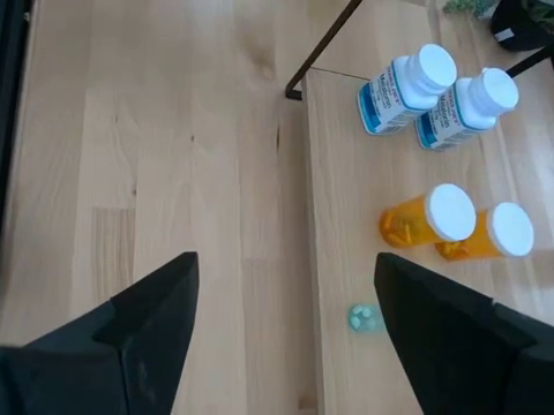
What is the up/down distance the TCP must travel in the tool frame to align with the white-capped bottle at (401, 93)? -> Up 3.3 cm
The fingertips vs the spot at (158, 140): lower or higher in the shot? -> Lower
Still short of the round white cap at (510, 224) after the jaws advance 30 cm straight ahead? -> No
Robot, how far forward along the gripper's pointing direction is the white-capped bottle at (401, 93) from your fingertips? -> 23.5 cm
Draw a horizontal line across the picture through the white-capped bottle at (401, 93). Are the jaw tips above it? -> No
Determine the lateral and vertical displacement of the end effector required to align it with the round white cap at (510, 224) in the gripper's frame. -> Right 20.3 cm and down 6.5 cm
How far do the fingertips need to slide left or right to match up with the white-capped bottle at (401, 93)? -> Right 11.9 cm
